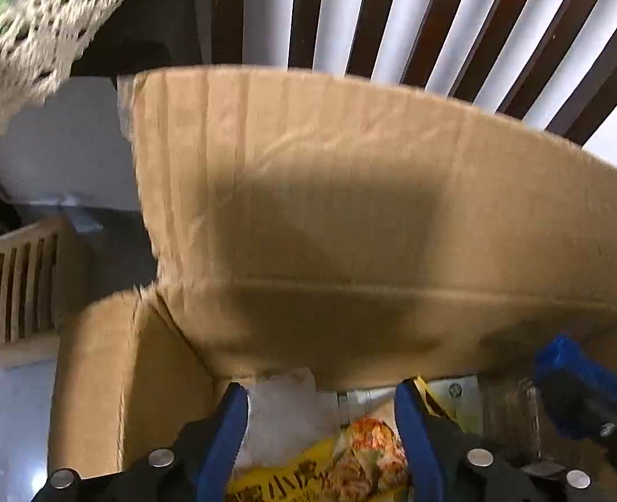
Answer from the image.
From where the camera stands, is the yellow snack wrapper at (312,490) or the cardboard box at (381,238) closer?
the cardboard box
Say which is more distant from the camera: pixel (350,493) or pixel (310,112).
pixel (350,493)
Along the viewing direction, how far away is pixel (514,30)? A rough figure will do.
9 inches
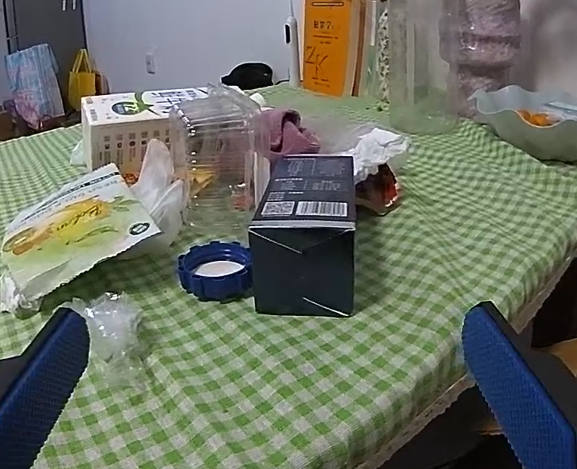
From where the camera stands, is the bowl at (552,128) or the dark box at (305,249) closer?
the dark box
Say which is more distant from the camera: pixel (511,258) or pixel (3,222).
pixel (3,222)
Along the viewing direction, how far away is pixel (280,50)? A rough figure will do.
48 inches
